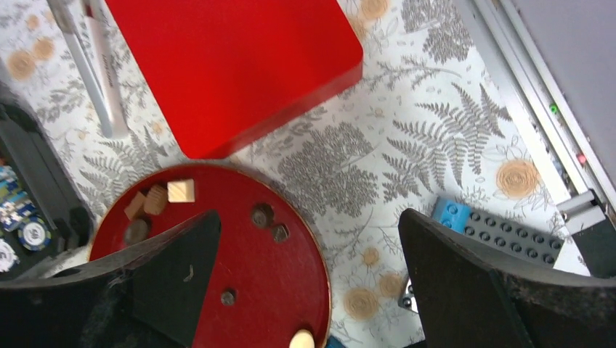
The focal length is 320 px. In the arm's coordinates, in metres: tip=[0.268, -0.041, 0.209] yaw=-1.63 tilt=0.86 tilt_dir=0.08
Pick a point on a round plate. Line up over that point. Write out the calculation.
Round plate: pixel (274, 272)
Spot straight below the gripper: (340, 188)
Gap right in the image ~ -0.076 m
Gap up in the image ~ -0.099 m
Image right, in the arm's axes = (cos(yaw), sin(yaw)) = (cos(-1.63), sin(-1.63)) = (-0.059, -0.998)
Image up, in the arm's axes = (-sin(yaw), cos(yaw)) = (0.998, -0.059)
Move = gap right * image right + gap up * image up = -0.076 * (-0.059, -0.998) + (-0.099) * (0.998, -0.059) = (-0.094, 0.082) m
New position = tip + move = (0.268, -0.041) + (-0.094, 0.082) = (0.174, 0.041) m
Length of the move = sqrt((-0.094)**2 + 0.082**2) = 0.125 m
Lined up before the move (within 0.02 m)? 0.125 >= 0.02, so no
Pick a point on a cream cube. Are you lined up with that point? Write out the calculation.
Cream cube: pixel (180, 188)
Spot straight below the gripper: (340, 188)
Gap right in the image ~ -0.185 m
Gap up in the image ~ -0.001 m
Image right, in the arm's axes = (cos(yaw), sin(yaw)) = (cos(-1.63), sin(-1.63)) = (-0.059, -0.998)
Image up, in the arm's axes = (-sin(yaw), cos(yaw)) = (0.998, -0.059)
Move = gap right * image right + gap up * image up = -0.185 * (-0.059, -0.998) + (-0.001) * (0.998, -0.059) = (0.010, 0.185) m
New position = tip + move = (0.268, -0.041) + (0.010, 0.185) = (0.278, 0.144) m
Length of the move = sqrt(0.010**2 + 0.185**2) = 0.185 m
Lined up (within 0.02 m)? 0.185 >= 0.02, so no
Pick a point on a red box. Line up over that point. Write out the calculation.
Red box: pixel (245, 61)
Spot straight below the gripper: (340, 188)
Gap right in the image ~ -0.081 m
Gap up in the image ~ 0.121 m
Image right, in the arm's axes = (cos(yaw), sin(yaw)) = (cos(-1.63), sin(-1.63)) = (-0.059, -0.998)
Image up, in the arm's axes = (-sin(yaw), cos(yaw)) = (0.998, -0.059)
Move = gap right * image right + gap up * image up = -0.081 * (-0.059, -0.998) + 0.121 * (0.998, -0.059) = (0.126, 0.074) m
New position = tip + move = (0.268, -0.041) + (0.126, 0.074) = (0.394, 0.033) m
Length of the move = sqrt(0.126**2 + 0.074**2) = 0.146 m
Lined up before the move (within 0.02 m)? 0.146 >= 0.02, so no
